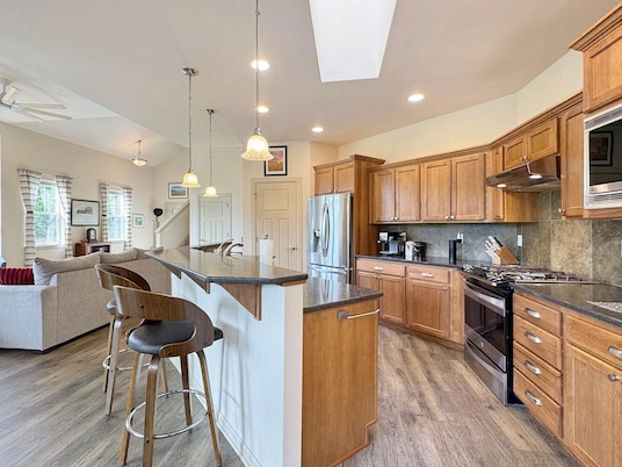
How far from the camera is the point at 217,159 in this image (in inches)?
265

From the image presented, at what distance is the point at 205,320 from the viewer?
1.55m

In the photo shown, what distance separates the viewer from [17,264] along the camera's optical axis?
6.09 m

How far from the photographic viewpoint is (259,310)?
155 centimetres

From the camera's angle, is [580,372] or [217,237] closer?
[580,372]

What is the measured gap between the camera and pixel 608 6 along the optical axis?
208 cm

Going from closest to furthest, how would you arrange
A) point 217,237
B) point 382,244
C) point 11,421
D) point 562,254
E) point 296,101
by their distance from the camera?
1. point 11,421
2. point 562,254
3. point 296,101
4. point 382,244
5. point 217,237

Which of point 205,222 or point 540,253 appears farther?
point 205,222

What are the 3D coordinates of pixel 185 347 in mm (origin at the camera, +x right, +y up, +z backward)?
(-601, -543, -1515)

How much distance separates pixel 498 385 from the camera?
249 centimetres

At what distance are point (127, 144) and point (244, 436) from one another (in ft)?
27.5

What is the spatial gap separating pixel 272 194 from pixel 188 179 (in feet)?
6.00

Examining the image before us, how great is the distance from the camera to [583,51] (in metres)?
1.93

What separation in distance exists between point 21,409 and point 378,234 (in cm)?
427

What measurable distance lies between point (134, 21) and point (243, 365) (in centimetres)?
250

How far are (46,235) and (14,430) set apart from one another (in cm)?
633

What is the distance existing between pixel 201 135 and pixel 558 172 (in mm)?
5028

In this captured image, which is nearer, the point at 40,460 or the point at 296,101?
the point at 40,460

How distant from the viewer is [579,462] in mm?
1717

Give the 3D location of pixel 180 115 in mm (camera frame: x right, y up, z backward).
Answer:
(-1830, 1647, -4398)

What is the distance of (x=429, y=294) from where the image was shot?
12.0ft

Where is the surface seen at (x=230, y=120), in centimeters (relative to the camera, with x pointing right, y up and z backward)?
(-117, 164, -458)

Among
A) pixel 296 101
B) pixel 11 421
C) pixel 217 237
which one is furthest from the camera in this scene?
pixel 217 237
